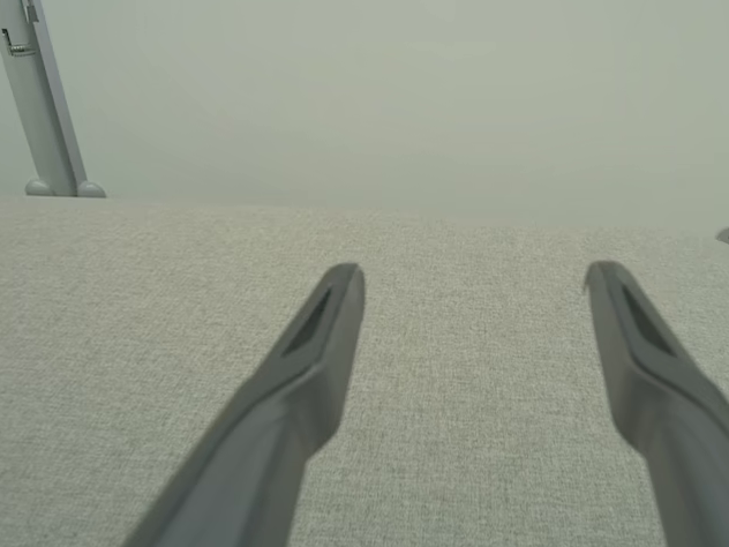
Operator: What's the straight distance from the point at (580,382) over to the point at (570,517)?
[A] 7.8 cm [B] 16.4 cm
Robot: A
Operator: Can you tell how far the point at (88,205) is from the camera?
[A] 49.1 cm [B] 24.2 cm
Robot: A
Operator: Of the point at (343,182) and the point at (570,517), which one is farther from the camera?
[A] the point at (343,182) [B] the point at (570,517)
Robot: A
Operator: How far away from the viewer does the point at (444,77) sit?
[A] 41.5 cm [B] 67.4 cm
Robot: B
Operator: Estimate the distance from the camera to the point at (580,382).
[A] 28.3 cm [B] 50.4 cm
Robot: A
